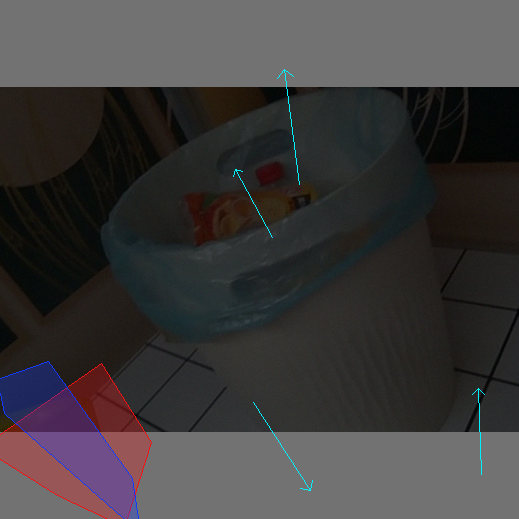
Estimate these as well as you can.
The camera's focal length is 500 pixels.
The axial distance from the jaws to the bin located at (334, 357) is 9 inches.
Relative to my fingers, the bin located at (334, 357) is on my right.
